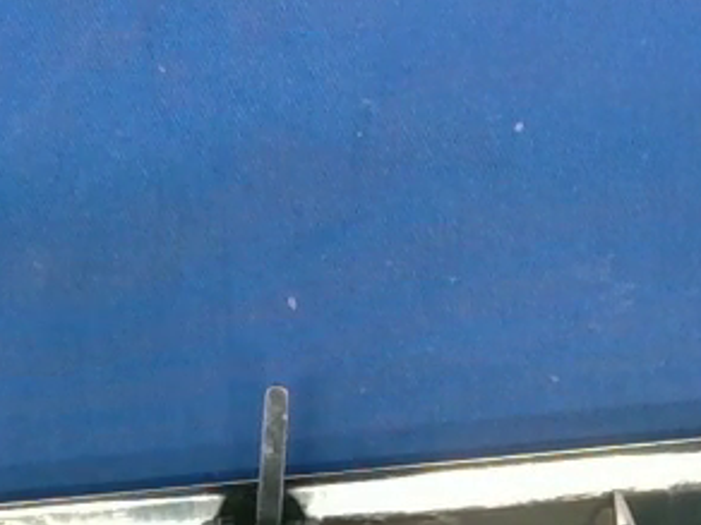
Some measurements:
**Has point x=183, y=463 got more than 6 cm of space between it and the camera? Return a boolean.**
true

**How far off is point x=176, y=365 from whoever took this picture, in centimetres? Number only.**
14.7

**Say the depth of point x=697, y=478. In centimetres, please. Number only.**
14.8

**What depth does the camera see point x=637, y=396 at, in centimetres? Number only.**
15.0

